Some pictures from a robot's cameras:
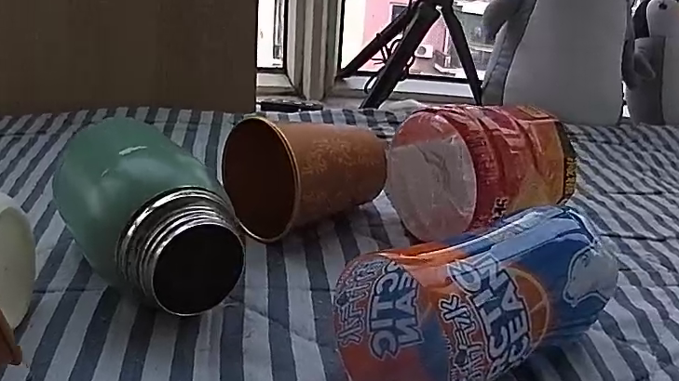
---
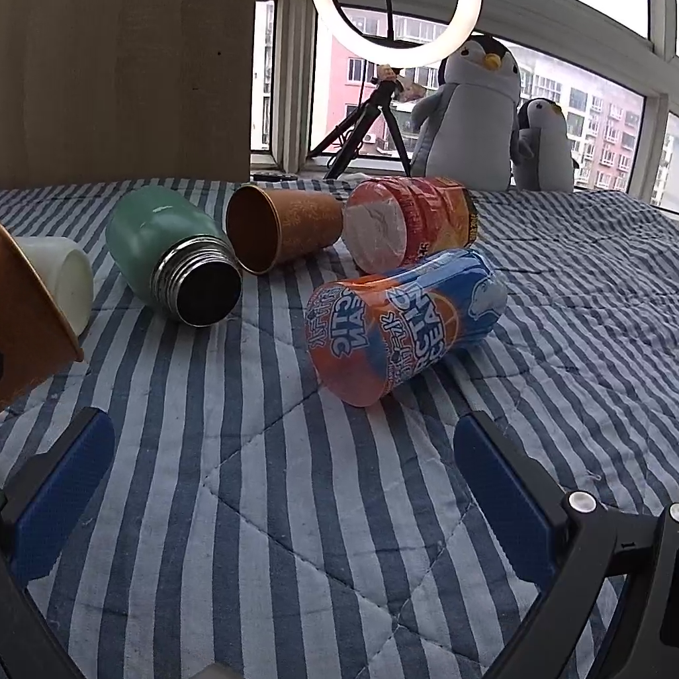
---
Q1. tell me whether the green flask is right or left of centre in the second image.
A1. left

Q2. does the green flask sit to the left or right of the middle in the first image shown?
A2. left

